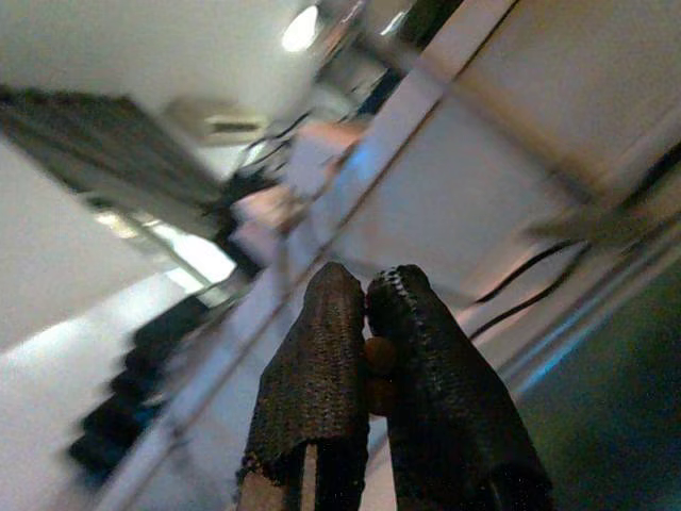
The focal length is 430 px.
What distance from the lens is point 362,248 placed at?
444 mm

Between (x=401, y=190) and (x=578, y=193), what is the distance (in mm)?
154

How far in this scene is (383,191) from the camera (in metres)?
0.43

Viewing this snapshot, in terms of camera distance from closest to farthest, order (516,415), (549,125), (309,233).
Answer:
(516,415)
(549,125)
(309,233)

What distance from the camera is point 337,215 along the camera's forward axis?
1.393 ft

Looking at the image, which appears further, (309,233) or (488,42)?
(309,233)

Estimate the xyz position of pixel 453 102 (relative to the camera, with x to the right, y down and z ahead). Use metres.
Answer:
(0.102, -0.133, 0.384)

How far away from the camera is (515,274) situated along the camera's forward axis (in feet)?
1.31

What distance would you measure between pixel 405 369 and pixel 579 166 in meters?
0.33

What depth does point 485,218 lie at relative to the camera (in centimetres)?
40.9

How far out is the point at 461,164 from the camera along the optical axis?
1.310 feet

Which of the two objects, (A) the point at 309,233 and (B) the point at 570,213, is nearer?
(B) the point at 570,213

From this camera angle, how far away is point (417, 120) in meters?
0.39

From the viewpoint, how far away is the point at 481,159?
1.291 feet

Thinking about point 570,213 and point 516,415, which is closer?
point 516,415

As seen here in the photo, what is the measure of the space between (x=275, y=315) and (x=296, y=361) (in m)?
0.43

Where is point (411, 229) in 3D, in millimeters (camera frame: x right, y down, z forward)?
(71, -22, 431)

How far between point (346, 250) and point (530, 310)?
18.9 centimetres

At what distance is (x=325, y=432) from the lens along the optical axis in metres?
0.06

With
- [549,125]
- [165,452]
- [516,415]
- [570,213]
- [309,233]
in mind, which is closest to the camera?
[516,415]

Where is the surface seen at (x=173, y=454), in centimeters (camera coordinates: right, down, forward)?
(-24.6, 30.0, 62.9)

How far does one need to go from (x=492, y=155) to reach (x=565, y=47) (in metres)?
0.10

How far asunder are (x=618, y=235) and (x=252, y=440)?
341 mm
